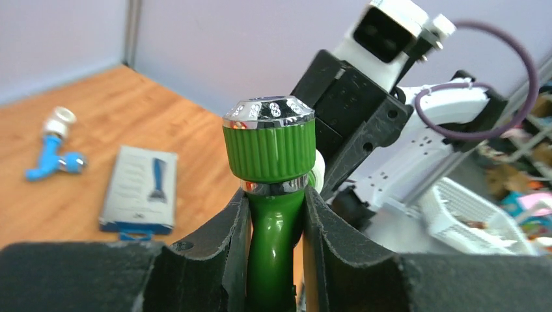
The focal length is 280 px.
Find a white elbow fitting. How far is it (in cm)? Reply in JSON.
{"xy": [62, 118], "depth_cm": 55.0}
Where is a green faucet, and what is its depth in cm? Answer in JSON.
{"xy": [269, 123], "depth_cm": 10.1}
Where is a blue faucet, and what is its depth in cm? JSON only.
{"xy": [69, 162], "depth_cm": 50.2}
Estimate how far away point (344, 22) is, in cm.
70.3
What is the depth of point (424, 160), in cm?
53.0
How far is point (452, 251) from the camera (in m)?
0.840
